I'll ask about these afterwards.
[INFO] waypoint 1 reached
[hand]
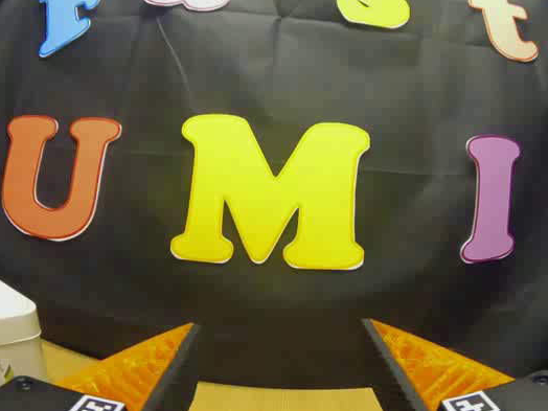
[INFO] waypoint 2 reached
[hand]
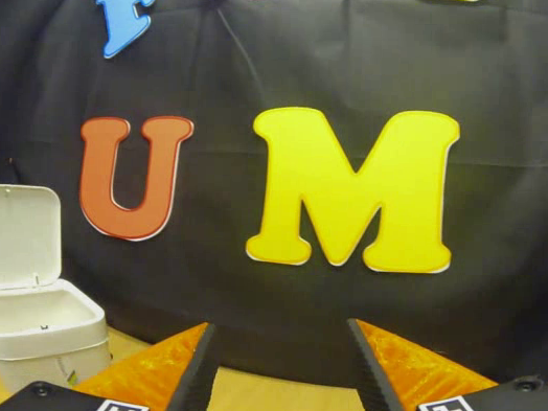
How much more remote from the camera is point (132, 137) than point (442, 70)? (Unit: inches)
6.5

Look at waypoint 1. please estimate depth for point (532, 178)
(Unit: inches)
24.4

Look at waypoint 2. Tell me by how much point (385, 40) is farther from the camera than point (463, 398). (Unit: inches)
18.0

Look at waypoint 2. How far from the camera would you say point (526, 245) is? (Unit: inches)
18.0

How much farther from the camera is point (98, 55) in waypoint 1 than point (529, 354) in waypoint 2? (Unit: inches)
4.9

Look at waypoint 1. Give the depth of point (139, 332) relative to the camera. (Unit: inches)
24.5

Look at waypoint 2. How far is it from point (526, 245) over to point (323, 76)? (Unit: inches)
19.9

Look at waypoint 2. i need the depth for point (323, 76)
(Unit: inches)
22.0

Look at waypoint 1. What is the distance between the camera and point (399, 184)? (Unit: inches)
23.9

